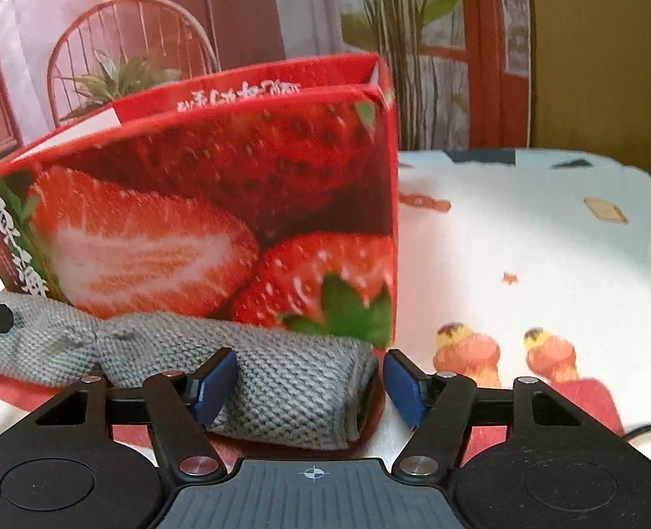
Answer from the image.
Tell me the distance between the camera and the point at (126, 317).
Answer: 19.4 centimetres
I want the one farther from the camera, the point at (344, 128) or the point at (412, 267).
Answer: the point at (412, 267)
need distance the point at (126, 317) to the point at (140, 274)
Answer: 3.0 centimetres
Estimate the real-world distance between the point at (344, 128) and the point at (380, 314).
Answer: 9.1 centimetres
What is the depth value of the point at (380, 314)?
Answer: 17.9 centimetres
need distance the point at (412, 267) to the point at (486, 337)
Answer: 7.7 centimetres
